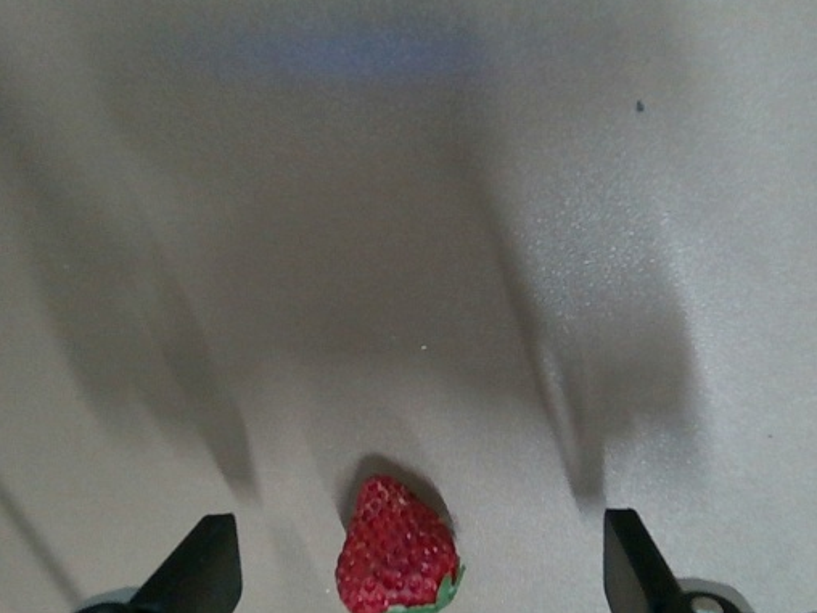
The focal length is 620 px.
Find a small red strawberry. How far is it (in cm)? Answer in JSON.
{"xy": [398, 573], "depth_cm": 14.6}
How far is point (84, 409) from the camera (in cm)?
16.5
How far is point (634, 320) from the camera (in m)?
0.148
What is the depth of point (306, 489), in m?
0.166
